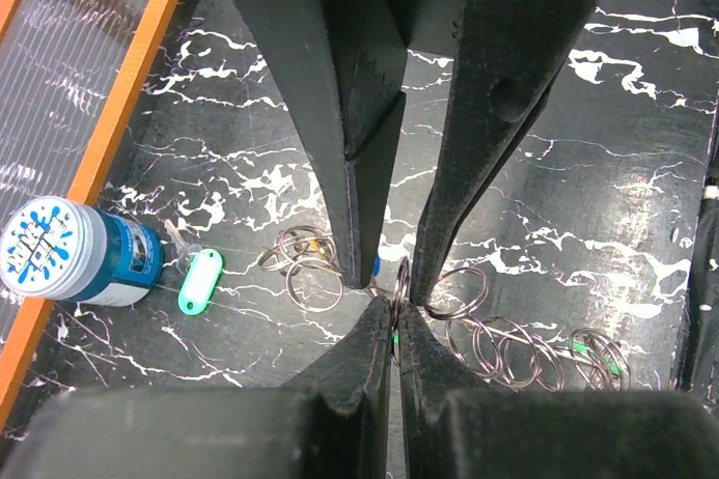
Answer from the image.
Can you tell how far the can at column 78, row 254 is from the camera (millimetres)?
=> ~267 mm
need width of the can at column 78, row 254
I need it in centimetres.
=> ~6.2 cm
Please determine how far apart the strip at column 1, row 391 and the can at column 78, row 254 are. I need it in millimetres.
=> ~137 mm
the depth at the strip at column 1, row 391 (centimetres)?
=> ~31.2 cm
